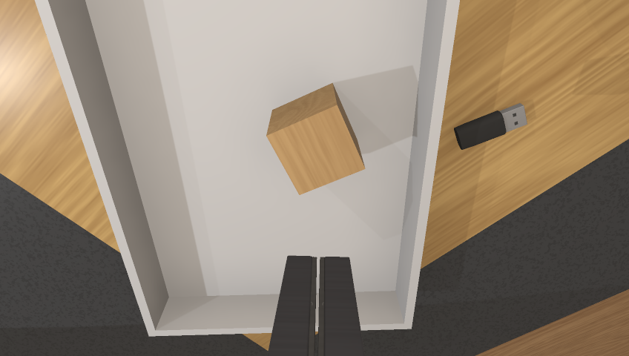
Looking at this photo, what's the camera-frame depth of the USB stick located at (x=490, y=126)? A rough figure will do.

about 0.21 m

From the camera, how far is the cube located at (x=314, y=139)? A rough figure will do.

about 0.18 m

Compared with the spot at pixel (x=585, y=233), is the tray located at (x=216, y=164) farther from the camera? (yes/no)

no

